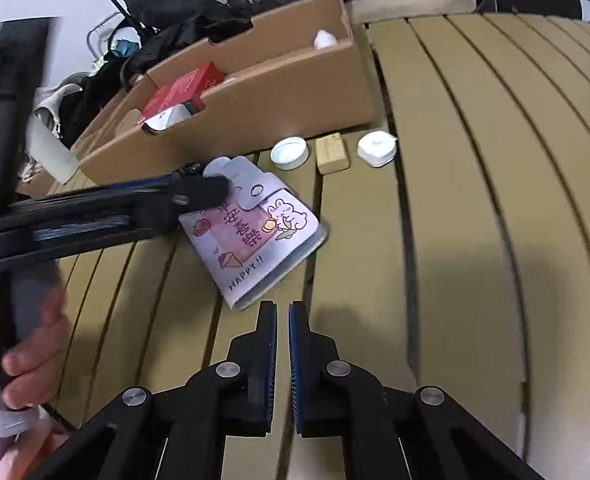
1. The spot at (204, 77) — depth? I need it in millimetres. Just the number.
324
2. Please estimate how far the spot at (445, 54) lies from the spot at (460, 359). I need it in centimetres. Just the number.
28.5
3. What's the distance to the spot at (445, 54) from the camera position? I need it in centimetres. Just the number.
24.2
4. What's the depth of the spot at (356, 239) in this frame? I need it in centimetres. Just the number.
17.6
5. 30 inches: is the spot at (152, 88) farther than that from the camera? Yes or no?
no
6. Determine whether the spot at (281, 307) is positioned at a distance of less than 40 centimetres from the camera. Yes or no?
yes
